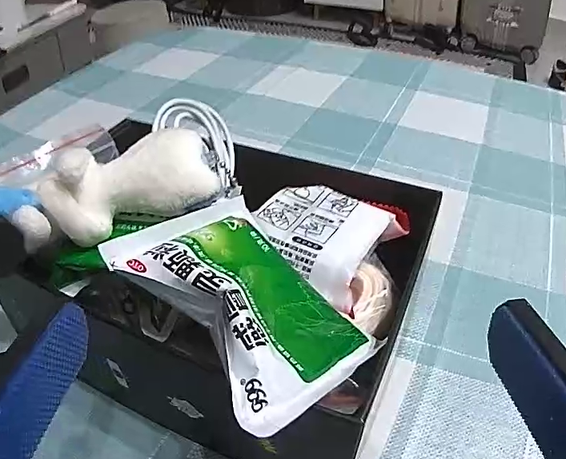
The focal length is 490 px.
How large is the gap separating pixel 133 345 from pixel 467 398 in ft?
0.490

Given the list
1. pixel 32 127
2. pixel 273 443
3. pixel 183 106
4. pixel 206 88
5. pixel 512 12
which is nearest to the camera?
pixel 273 443

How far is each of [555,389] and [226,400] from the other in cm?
10.3

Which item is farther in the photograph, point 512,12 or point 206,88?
point 512,12

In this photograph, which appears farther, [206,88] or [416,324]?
[206,88]

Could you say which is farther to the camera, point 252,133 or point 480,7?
point 480,7

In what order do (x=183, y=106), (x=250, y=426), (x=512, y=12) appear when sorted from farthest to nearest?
(x=512, y=12), (x=183, y=106), (x=250, y=426)

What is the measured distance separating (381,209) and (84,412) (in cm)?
16.4

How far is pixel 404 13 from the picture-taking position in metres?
1.738

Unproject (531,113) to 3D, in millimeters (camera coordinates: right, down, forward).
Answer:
(236, -105, 416)

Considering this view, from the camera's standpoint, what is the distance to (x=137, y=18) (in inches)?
59.34

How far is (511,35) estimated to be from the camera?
61.88 inches

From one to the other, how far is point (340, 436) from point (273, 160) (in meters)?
0.136

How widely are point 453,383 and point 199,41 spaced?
494mm

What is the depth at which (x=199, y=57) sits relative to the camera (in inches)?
20.50

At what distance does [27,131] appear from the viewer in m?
0.399

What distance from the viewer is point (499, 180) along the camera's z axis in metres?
0.336

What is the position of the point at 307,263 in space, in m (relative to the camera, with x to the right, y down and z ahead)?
(0.009, 0.012, 0.177)

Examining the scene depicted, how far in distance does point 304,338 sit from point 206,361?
3.0 cm

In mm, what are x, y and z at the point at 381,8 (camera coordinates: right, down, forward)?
(390, -862, 1768)

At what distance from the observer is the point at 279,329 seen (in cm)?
14.5

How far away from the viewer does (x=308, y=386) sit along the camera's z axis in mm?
131

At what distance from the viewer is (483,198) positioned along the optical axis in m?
0.321
